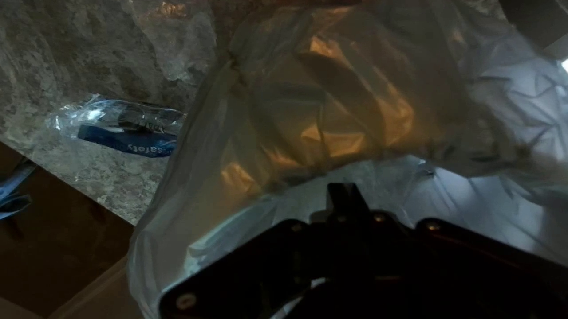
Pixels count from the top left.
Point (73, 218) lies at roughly 112.5 centimetres from the camera.
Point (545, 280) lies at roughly 9.2 centimetres from the camera.
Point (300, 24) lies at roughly 14.0 centimetres from the camera.
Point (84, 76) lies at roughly 35.8 centimetres from the camera.
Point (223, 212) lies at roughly 12.7 centimetres from the camera.
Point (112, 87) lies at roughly 36.5 centimetres from the camera.
